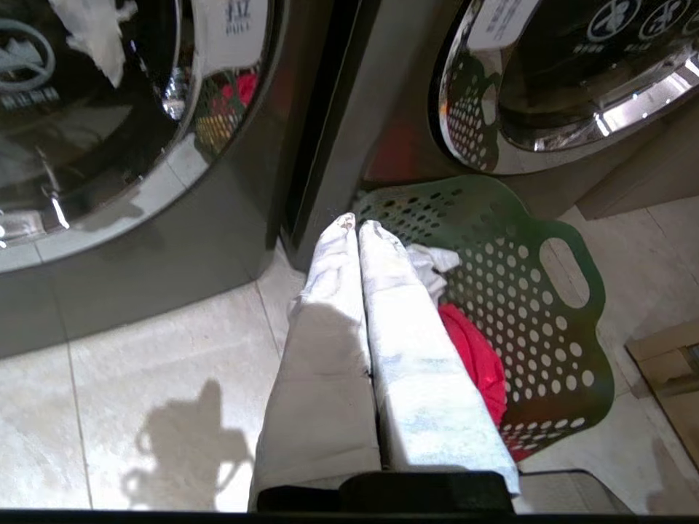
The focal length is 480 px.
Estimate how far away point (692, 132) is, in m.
0.832
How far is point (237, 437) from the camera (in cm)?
75.7
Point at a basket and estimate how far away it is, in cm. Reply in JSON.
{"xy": [524, 291], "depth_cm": 69.0}
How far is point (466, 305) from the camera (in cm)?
81.6
